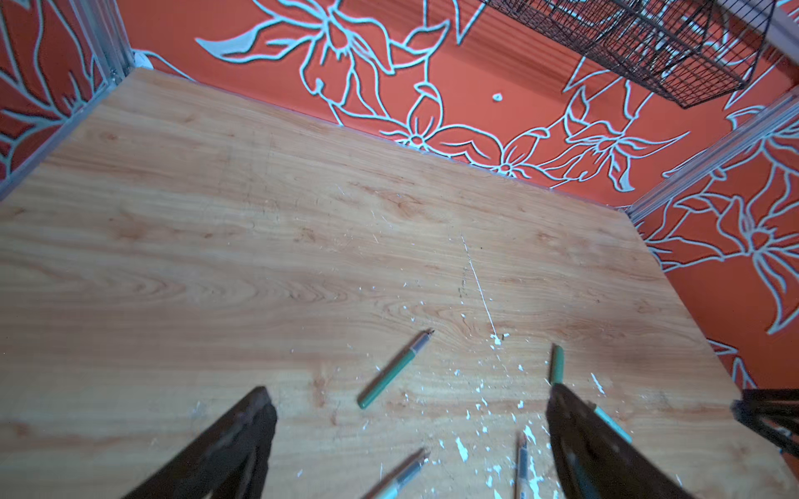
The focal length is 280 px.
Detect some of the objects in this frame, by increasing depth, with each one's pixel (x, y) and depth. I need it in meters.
green pen: [371, 393]; 0.298 m
green pen: [557, 359]; 0.413 m

